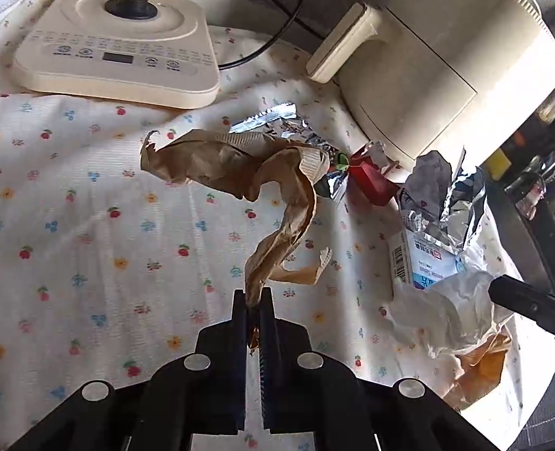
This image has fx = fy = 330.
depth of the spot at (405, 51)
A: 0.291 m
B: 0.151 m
A: 0.291 m
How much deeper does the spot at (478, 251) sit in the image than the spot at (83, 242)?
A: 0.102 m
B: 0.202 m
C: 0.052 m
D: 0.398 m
B: 0.202 m
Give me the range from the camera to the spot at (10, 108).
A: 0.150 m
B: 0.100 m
A: 0.150 m
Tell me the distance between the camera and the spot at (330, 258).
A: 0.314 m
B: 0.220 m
B: 0.220 m
